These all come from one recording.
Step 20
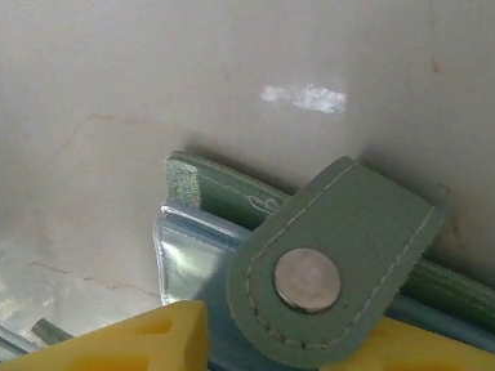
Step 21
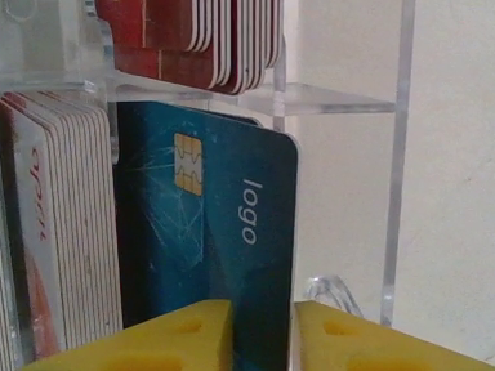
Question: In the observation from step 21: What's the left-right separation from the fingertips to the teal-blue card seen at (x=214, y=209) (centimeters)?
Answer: It's 0.9cm left.

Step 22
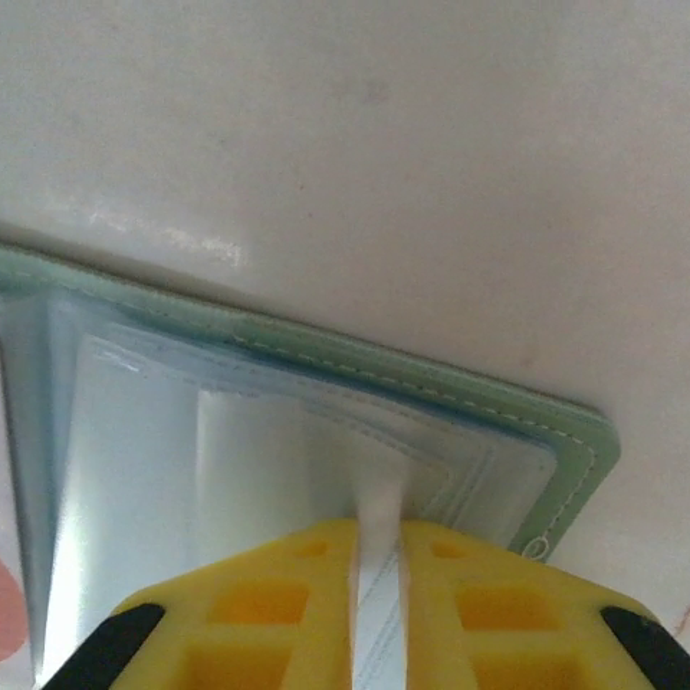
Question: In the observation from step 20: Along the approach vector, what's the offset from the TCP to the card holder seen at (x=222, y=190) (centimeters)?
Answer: 2.8cm in the pointing direction.

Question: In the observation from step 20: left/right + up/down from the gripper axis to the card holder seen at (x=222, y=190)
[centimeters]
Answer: Go 0.9cm left and 1.2cm up.

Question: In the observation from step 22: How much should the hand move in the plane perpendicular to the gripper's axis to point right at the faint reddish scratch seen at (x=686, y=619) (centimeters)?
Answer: Shift it 5.9cm right and 2.3cm down.

